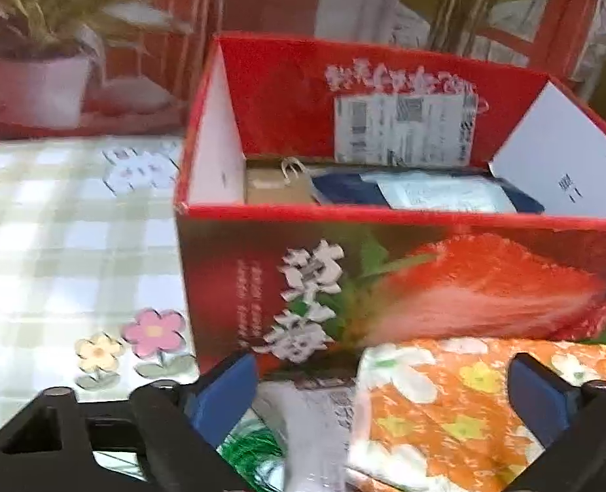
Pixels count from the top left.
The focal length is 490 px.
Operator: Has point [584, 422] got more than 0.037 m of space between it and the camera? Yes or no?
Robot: yes
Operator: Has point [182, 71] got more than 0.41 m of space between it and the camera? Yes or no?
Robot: yes
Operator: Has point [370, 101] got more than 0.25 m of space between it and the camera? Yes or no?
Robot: yes
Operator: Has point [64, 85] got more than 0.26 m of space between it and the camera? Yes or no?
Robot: yes
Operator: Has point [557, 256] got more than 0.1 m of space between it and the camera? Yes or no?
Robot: yes
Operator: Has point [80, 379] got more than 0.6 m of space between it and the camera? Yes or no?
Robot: no
